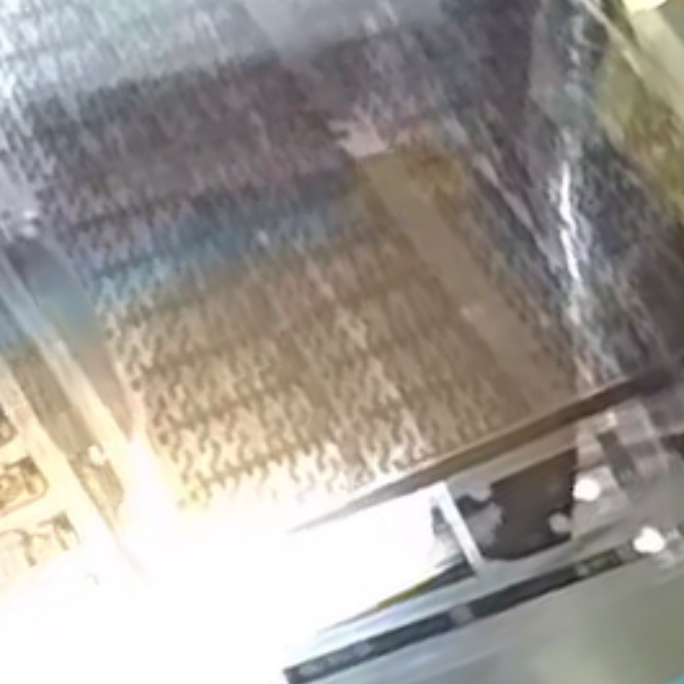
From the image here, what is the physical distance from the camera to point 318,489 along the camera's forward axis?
1.109 ft

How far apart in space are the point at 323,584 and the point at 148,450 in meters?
0.050

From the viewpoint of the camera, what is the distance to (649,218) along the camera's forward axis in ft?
1.281

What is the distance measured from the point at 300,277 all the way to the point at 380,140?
0.174 feet

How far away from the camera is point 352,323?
1.205 feet

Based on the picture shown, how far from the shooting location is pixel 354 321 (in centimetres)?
36.7

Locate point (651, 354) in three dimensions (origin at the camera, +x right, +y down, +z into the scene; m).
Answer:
(0.071, 0.003, 0.361)

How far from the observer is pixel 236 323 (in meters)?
0.368

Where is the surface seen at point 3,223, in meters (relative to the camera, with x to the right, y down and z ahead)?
(-0.081, -0.029, 0.387)

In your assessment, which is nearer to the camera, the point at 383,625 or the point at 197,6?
the point at 383,625

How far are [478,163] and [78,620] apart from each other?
0.514 feet

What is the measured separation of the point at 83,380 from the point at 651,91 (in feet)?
0.573

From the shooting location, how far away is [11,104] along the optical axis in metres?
0.416

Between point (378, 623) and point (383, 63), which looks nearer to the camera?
point (378, 623)

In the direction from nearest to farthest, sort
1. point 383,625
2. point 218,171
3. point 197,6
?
point 383,625 → point 218,171 → point 197,6

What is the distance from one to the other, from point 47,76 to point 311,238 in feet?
0.303

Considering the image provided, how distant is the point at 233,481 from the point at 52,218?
9.1cm

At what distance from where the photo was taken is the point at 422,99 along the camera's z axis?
420 millimetres

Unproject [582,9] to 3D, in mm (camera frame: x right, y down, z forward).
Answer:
(69, -96, 446)

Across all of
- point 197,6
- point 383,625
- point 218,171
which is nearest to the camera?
point 383,625

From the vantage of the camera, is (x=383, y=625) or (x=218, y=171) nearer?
(x=383, y=625)

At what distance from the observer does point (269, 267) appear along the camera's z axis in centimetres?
38.0

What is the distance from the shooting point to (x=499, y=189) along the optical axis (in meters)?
0.397
